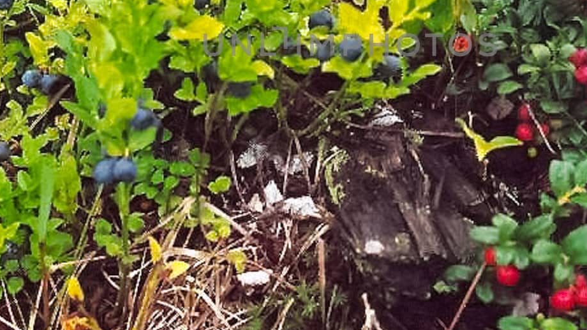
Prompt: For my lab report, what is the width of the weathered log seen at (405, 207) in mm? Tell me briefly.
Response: The weathered log seen at (405, 207) is approximately 62 mm in width.

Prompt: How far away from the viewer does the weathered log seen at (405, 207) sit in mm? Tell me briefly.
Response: The weathered log seen at (405, 207) sits 524 mm from the camera.

